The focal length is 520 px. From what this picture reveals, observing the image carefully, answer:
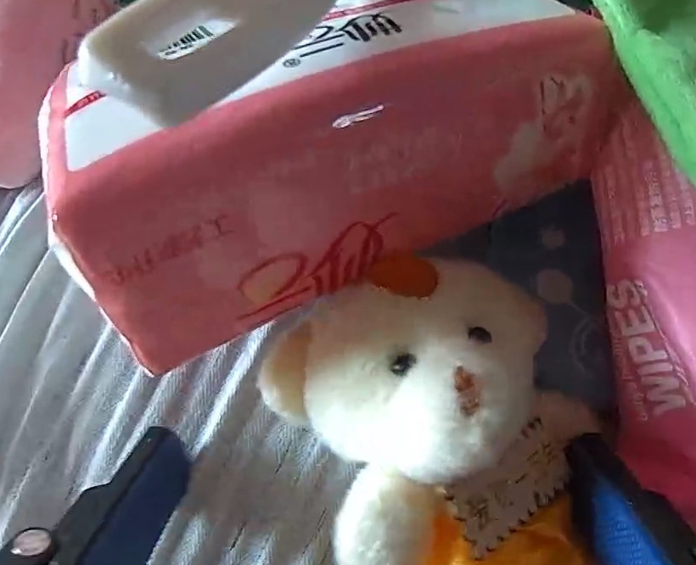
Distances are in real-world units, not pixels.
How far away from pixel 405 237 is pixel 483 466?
0.154 feet

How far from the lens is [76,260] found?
7.5 centimetres

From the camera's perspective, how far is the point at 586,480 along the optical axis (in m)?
0.087

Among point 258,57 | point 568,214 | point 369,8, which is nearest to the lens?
point 258,57

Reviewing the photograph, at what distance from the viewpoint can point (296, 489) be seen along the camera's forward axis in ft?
0.354

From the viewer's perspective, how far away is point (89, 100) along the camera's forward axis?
0.086 meters

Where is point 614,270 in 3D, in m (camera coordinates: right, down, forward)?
(0.059, -0.003, 0.105)

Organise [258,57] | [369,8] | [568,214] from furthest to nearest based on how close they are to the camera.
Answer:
[568,214] → [369,8] → [258,57]

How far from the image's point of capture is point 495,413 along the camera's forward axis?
0.081 m

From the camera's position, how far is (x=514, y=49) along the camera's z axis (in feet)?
0.291

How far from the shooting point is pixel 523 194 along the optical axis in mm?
113

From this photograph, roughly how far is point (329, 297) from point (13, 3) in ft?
0.475

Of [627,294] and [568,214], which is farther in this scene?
[568,214]

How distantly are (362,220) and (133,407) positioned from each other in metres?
0.071

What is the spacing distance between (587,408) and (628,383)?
12 millimetres

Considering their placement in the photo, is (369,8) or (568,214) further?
(568,214)

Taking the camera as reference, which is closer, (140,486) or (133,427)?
(140,486)

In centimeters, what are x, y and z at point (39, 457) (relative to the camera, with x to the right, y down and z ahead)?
(-7.7, 4.2, 10.8)

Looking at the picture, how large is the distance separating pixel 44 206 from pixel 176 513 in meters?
0.104

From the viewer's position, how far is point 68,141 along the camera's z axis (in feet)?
0.256

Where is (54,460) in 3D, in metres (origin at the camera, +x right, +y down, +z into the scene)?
(-0.072, 0.043, 0.108)

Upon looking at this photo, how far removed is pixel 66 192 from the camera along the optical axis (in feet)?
0.231

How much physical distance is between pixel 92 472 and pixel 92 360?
0.095 feet
